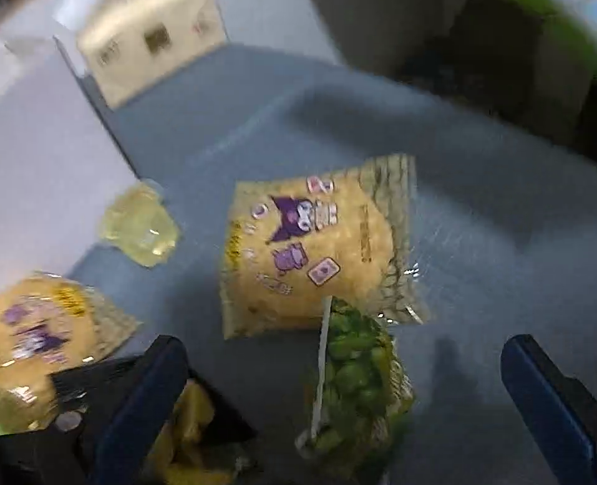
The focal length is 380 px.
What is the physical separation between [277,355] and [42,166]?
153mm

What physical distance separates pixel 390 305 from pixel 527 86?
3.821 feet

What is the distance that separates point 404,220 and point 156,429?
13.1cm

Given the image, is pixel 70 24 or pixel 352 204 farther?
pixel 70 24

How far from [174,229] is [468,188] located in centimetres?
16.9

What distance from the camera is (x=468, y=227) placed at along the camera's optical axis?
0.189 meters

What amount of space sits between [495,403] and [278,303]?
4.14 inches

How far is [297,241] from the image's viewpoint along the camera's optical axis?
0.171 metres

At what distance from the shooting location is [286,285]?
0.167 metres

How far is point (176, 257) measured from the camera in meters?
0.212

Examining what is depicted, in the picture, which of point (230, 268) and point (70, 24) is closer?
point (230, 268)

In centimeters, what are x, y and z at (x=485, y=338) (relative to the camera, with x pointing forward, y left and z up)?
(15.6, -8.4, -4.5)

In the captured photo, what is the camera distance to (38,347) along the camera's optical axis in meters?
0.159

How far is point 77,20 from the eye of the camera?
24.1cm

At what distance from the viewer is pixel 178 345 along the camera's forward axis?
10.4cm

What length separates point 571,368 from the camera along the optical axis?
0.137m

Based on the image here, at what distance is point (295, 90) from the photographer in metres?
0.279

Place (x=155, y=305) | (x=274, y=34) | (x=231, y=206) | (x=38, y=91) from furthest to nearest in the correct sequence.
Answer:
1. (x=274, y=34)
2. (x=231, y=206)
3. (x=155, y=305)
4. (x=38, y=91)

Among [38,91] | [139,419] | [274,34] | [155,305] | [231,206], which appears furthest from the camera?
[274,34]

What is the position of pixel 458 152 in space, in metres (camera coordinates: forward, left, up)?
(0.218, -0.098, 0.056)

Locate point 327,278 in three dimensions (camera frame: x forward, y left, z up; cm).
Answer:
(16.3, -1.2, -1.5)

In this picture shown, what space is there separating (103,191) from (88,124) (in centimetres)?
4.3

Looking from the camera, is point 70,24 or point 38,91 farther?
point 70,24
